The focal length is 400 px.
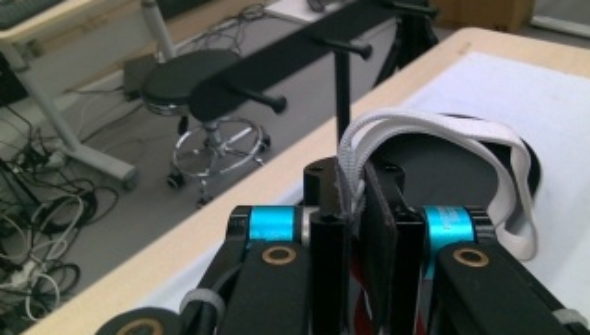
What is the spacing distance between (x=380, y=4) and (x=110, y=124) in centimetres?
194.3

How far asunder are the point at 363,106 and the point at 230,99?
35.2cm

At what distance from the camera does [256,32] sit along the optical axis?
2.502 metres

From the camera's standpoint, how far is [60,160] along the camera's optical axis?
173.1 cm

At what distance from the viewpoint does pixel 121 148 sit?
5.814 ft

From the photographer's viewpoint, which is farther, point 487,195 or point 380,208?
point 487,195

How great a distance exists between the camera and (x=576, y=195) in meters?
0.344

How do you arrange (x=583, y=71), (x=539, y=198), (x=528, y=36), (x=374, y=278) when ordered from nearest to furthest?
1. (x=374, y=278)
2. (x=539, y=198)
3. (x=583, y=71)
4. (x=528, y=36)

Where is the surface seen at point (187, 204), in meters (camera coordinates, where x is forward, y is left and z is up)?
(1.419, 0.373, -0.130)

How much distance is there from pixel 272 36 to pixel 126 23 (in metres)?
0.907

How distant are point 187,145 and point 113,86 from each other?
97.2 centimetres

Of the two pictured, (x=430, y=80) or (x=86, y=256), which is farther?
(x=86, y=256)

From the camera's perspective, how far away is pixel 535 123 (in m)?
0.427

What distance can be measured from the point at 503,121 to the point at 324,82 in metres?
1.515

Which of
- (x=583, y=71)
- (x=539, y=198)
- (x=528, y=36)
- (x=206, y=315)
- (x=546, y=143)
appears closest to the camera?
(x=206, y=315)

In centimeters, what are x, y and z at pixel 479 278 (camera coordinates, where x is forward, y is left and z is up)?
(6.3, -3.0, -1.8)

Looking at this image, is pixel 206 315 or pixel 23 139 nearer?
pixel 206 315

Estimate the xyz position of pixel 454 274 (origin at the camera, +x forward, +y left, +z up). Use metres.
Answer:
(0.064, -0.026, -0.018)

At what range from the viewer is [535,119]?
0.432 meters

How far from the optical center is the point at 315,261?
0.080 m

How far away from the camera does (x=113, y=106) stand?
6.896ft

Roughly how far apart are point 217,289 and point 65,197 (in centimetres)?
169.7

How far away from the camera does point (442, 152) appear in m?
0.417
